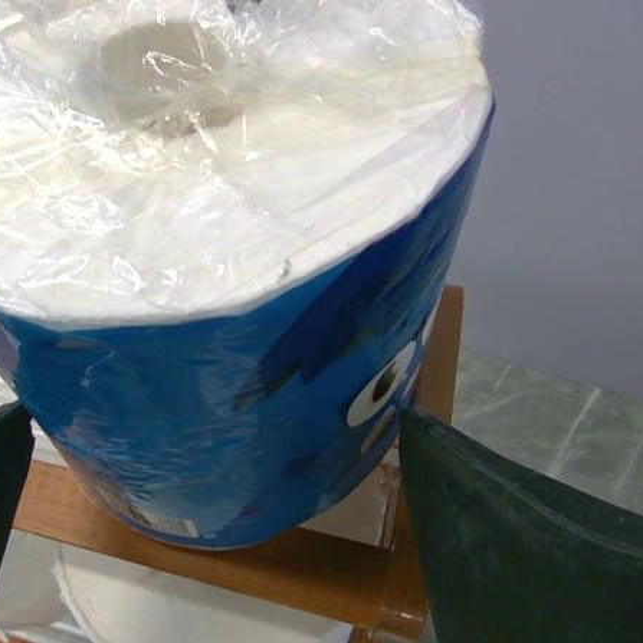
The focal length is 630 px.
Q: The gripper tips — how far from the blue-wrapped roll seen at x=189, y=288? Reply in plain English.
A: Distance from the fingertips to the blue-wrapped roll seen at x=189, y=288: 74 mm.
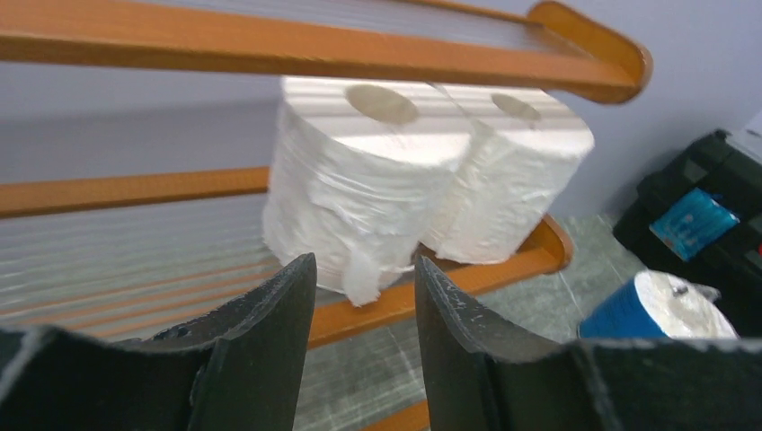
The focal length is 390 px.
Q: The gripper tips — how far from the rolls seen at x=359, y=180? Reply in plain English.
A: Distance from the fingertips to the rolls seen at x=359, y=180: 46 mm.
